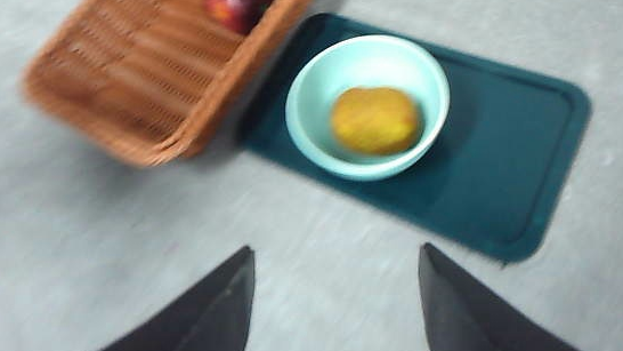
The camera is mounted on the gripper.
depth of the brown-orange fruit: 40 cm
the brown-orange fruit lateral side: right
